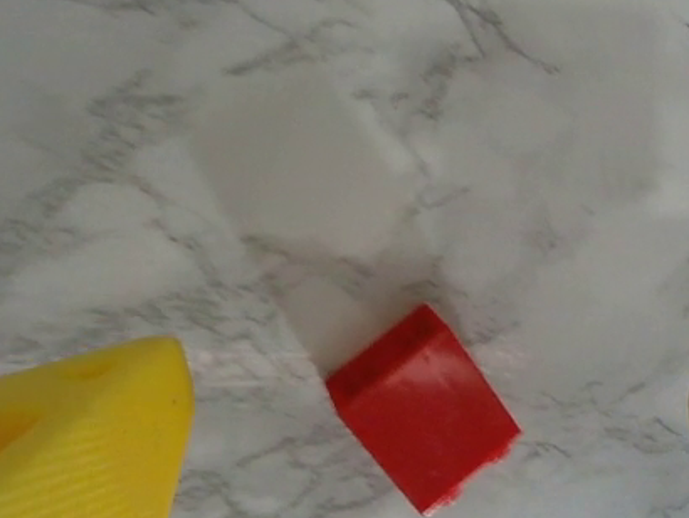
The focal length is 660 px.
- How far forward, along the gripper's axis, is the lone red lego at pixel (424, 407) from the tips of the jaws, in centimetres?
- Approx. 3.6 cm.
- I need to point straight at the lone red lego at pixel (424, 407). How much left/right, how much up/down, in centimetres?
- Move the gripper 0.4 cm left and 4.9 cm down.
